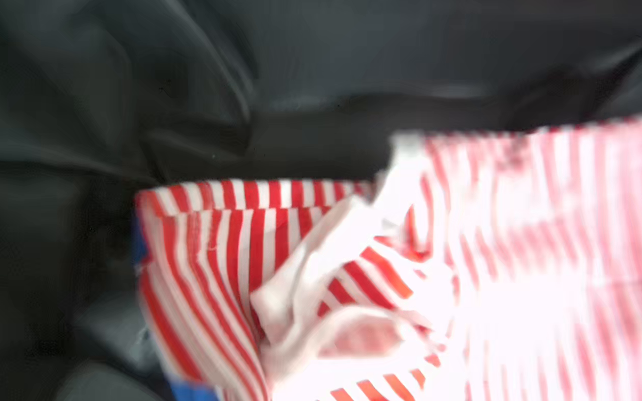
Looking at the spot at pixel (484,232) and the spot at pixel (51,112), what sits nearer the lens is the spot at pixel (51,112).
Of the spot at pixel (31,122) and the spot at pixel (602,149), the one sitting further away is the spot at pixel (602,149).
Ranking the spot at pixel (529,390) and the spot at pixel (102,105) by depth, the farther comes out as the spot at pixel (529,390).
Relative to the camera, the spot at pixel (589,275) sits at a depth of 156 mm.
The spot at pixel (102,105) and the spot at pixel (529,390) are 188 mm apart.
Measured in 3D, the distance from the spot at pixel (589,275) to the spot at pixel (31,122) is 201 mm.
The estimated distance from the spot at pixel (51,112) to the spot at pixel (602,149) is 200 mm.
